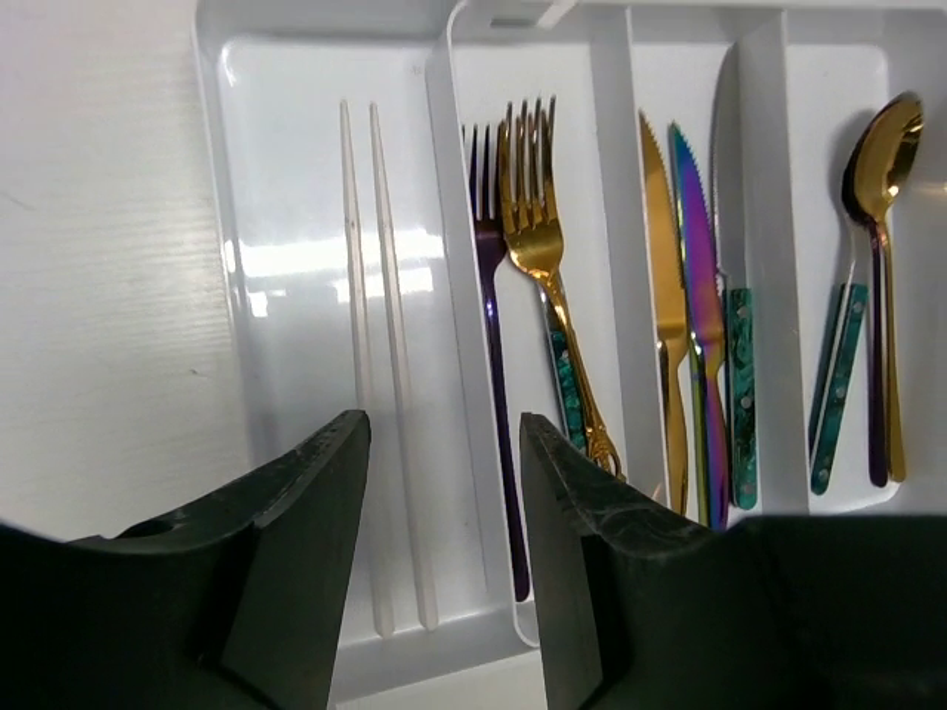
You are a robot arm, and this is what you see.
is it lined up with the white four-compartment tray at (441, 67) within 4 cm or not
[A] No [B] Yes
B
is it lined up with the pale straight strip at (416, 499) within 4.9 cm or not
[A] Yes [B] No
B
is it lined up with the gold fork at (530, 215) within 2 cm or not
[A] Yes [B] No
B
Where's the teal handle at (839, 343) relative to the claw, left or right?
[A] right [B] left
A
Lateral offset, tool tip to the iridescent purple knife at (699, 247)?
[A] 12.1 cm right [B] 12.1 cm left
A
